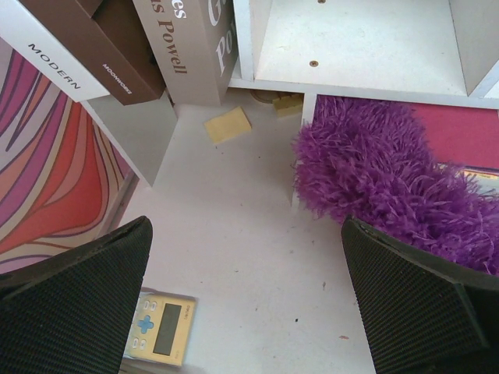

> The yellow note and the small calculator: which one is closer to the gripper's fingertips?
The small calculator
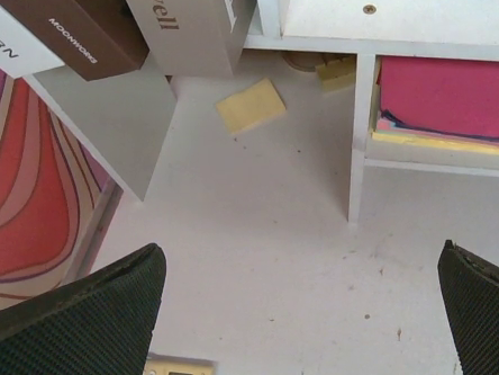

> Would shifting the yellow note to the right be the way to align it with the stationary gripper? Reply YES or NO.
YES
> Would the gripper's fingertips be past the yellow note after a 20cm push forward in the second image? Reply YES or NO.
NO
